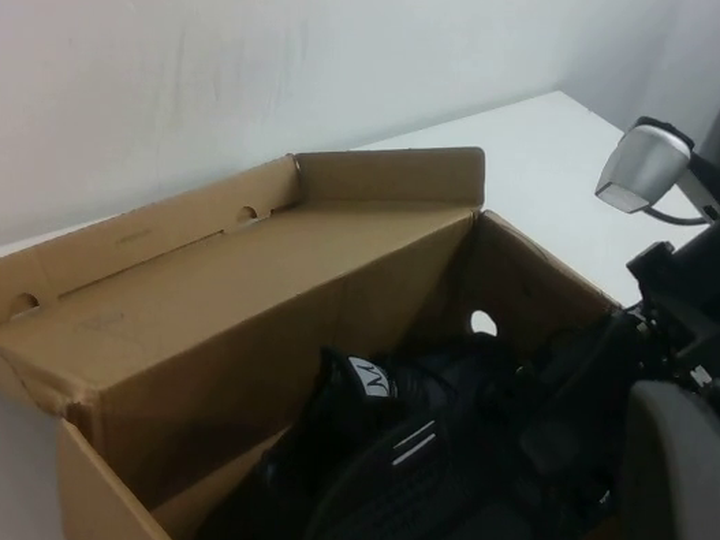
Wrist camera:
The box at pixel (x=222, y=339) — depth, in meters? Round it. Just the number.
0.45
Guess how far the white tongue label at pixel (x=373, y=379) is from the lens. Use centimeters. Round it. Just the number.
46
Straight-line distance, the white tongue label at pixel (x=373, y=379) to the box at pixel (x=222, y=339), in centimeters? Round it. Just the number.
9
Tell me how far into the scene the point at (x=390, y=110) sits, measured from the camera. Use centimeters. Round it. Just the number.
85
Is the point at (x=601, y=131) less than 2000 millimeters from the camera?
Yes.
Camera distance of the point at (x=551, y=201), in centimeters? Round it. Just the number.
84
